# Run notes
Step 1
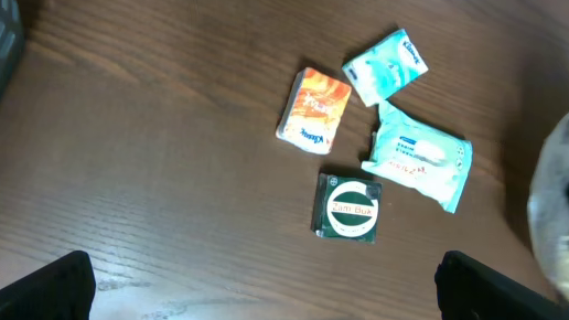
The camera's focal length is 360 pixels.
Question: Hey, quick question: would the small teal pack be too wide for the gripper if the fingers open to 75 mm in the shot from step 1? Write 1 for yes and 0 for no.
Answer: 0

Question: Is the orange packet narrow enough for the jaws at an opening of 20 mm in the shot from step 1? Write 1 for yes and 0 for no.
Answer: 0

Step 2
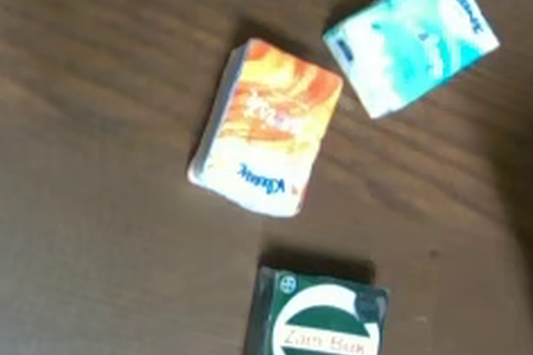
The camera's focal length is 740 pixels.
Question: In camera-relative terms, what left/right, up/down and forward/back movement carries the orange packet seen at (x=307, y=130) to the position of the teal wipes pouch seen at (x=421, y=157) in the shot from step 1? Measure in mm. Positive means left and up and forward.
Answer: (-122, -28, +21)

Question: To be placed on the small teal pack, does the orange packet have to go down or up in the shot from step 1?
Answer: up

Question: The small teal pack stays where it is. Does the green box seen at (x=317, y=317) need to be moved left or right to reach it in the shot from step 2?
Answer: right

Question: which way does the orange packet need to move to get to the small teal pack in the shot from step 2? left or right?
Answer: right

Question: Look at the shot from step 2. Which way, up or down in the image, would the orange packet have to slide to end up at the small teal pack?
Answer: up

